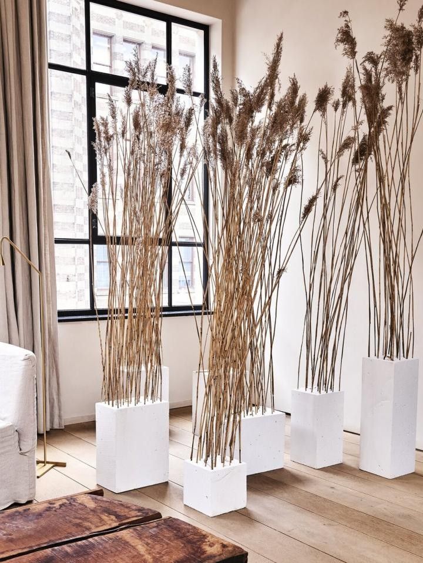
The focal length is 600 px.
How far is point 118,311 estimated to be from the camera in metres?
2.75

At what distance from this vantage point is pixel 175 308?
4.34 metres

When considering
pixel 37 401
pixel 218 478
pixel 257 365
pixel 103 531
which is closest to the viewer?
pixel 103 531

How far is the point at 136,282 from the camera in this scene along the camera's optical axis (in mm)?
2684

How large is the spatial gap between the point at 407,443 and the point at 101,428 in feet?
4.83

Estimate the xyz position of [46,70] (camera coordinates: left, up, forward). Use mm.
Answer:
(972, 1245, 3500)

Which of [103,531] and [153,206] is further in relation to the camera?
[153,206]

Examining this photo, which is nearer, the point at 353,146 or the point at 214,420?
the point at 214,420

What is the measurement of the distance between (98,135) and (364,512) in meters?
1.95

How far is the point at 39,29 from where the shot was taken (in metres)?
3.48

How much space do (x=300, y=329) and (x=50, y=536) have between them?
3055 mm

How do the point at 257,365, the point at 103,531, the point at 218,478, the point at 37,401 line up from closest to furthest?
the point at 103,531, the point at 218,478, the point at 257,365, the point at 37,401

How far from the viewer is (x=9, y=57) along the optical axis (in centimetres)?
335

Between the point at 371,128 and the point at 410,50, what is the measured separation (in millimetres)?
408

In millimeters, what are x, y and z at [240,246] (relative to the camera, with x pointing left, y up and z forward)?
(-113, 138, 2307)

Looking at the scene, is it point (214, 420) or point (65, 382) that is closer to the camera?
point (214, 420)

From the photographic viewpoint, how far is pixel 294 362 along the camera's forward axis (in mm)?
4027

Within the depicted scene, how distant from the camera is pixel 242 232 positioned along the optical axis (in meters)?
2.29

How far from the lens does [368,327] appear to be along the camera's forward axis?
3.53 meters

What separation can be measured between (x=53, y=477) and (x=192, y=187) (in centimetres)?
251

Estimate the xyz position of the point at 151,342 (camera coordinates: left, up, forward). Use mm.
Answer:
(270, -276, 2697)

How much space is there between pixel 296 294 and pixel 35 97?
80.1 inches

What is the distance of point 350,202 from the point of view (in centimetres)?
359
